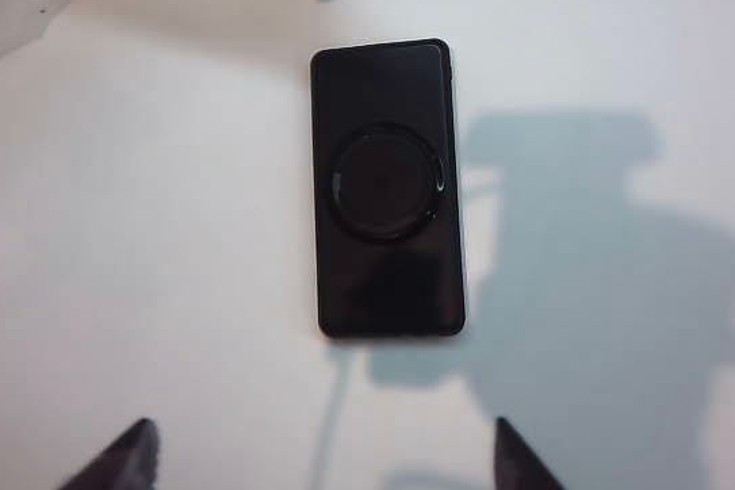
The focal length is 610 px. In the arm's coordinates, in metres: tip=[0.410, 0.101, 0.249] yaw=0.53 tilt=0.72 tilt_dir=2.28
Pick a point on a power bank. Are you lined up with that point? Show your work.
Power bank: pixel (387, 190)
Going straight down, the gripper lands at: (430, 332)
Error right in the picture: about -0.020 m
Error up in the picture: about 0.065 m
Picture right, in the arm's axes = (cos(yaw), sin(yaw)) = (cos(0.53), sin(0.53)) = (0.863, 0.506)
Picture up, in the arm's axes = (-sin(yaw), cos(yaw)) = (-0.506, 0.863)
Move = error right * picture right + error up * picture up = -0.020 * (0.863, 0.506) + 0.065 * (-0.506, 0.863) = (-0.050, 0.046) m
Goal = tip + move = (0.410, 0.101) + (-0.050, 0.046) = (0.360, 0.147) m
Length of the move = sqrt((-0.050)^2 + 0.046^2) = 0.068 m
Lined up (within 0.02 m)? 0.068 >= 0.02, so no
